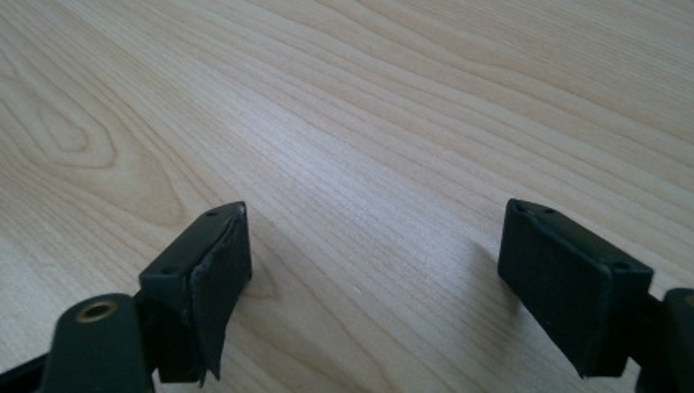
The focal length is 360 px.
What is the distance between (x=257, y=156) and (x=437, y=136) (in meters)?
0.068

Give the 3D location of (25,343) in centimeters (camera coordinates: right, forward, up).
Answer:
(-9.4, 10.4, -4.3)

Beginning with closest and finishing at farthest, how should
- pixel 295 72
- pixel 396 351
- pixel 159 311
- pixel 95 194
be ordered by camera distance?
1. pixel 159 311
2. pixel 396 351
3. pixel 95 194
4. pixel 295 72

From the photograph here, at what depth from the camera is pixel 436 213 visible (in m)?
0.122

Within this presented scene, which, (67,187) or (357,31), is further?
(357,31)

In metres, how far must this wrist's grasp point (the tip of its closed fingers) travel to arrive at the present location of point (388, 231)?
0.010

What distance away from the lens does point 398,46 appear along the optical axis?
158 millimetres

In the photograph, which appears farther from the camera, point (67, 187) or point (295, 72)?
point (295, 72)

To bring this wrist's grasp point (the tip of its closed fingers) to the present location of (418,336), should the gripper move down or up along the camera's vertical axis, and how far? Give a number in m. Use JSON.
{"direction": "down", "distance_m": 0.035}

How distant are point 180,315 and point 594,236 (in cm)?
8.1

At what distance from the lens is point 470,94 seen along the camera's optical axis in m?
0.146

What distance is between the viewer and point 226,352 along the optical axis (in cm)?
10.4

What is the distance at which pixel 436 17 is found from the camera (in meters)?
0.167

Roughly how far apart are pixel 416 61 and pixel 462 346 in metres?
0.114

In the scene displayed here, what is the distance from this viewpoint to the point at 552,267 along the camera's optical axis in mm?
74

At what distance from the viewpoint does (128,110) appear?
5.55 inches

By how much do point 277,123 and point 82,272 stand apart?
0.082m

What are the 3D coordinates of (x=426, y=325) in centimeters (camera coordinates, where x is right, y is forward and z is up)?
(2.4, 10.7, -3.9)

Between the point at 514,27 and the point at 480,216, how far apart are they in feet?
0.333

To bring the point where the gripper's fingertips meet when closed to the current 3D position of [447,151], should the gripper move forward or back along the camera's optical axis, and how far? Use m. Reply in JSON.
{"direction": "forward", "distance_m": 0.020}

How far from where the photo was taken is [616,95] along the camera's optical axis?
0.146 meters

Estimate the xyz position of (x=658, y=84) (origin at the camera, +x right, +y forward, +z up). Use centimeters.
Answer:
(13.1, 14.8, 4.7)

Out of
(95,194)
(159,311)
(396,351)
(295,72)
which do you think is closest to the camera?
(159,311)

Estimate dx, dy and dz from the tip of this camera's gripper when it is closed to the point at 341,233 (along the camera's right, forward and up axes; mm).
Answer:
(-11, 7, -6)

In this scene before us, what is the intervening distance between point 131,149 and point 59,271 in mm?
47

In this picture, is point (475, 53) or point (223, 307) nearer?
point (223, 307)

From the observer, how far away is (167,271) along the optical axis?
2.42 inches
